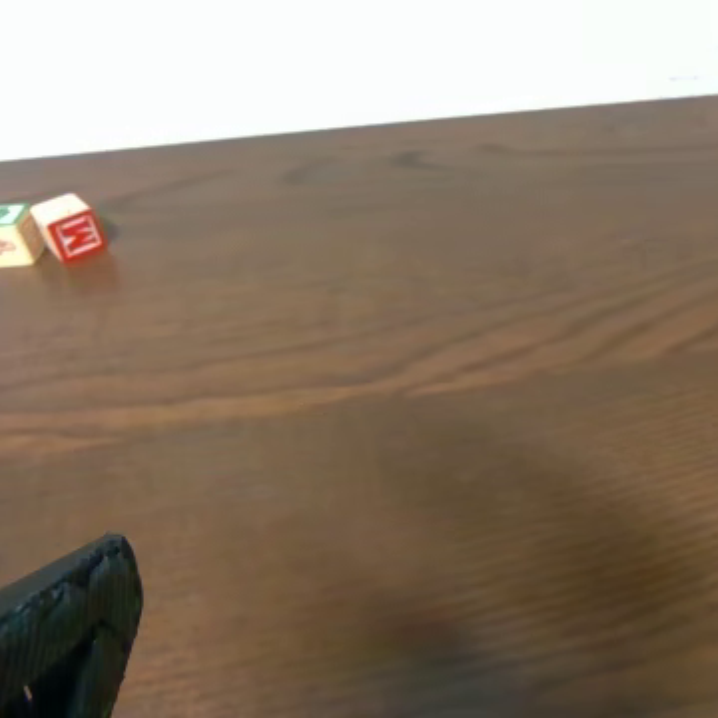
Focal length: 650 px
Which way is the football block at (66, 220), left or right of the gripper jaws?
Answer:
Left
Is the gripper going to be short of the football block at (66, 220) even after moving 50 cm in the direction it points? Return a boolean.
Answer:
False
